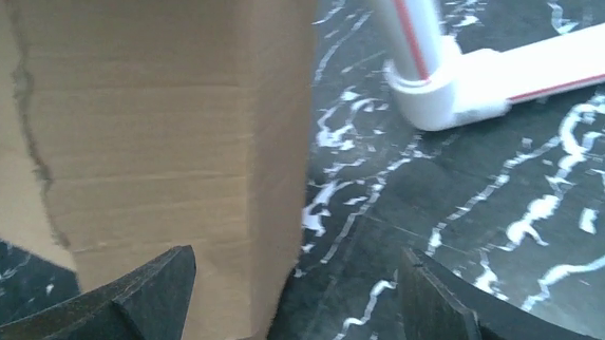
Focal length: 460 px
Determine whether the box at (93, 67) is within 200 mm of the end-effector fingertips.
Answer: Yes
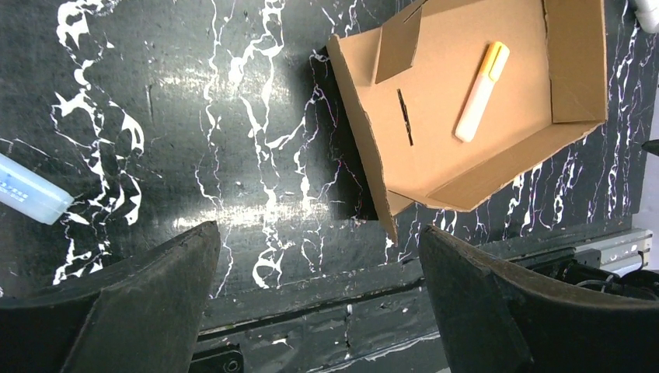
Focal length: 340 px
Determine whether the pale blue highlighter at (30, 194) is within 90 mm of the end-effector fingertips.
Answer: No
